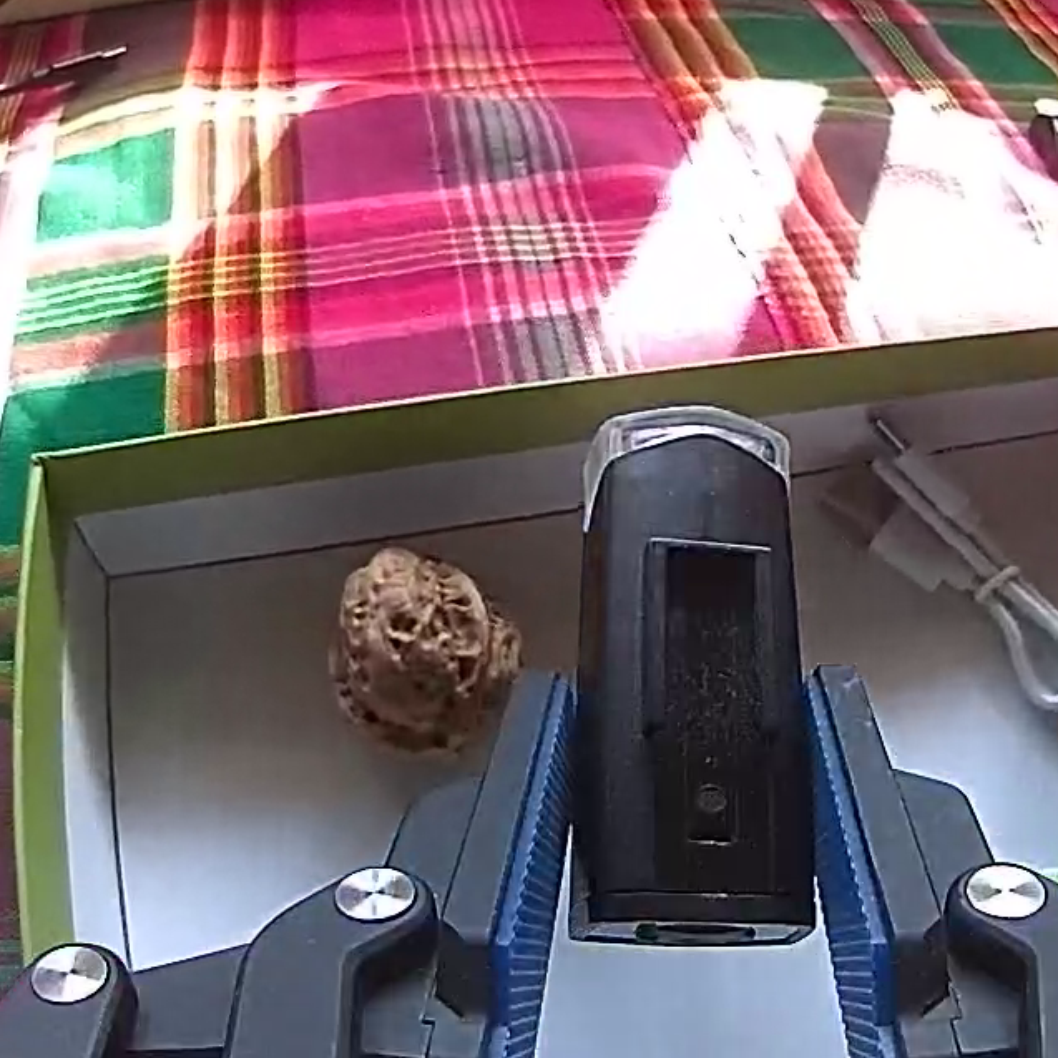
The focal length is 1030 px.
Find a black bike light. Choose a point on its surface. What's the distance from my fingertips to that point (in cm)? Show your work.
Where the fingertips would meet: at (681, 702), depth ≈ 13.1 cm
Black bike light: at (685, 655), depth ≈ 11.0 cm
Forward = object depth - fingertip depth = 11.0 - 13.1 = -2.1 cm
Right of the fingertips ≈ 0.0 cm
Down from the fingertips ≈ -1.1 cm
Total distance = sqrt(forward^2 + right^2 + down^2) = sqrt((-2.1)^2 + 0.0^2 + (-1.1)^2) = 2.4 cm
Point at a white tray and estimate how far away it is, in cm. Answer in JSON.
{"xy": [85, 638], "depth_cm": 13.8}
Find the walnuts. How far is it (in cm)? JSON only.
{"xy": [416, 650], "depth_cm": 13.0}
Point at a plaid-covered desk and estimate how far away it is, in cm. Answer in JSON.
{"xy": [416, 171], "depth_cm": 22.8}
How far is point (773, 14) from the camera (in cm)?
30.4
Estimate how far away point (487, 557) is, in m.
0.169
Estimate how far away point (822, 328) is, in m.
0.219
